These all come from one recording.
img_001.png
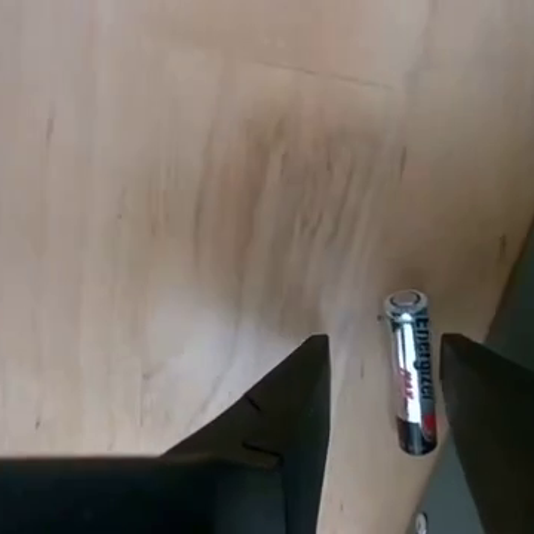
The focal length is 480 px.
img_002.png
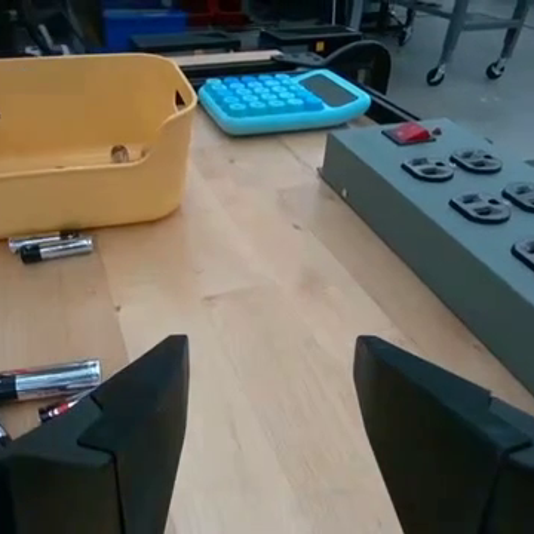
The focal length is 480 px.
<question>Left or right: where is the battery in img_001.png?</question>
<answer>right</answer>
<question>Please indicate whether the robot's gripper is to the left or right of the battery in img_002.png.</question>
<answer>right</answer>
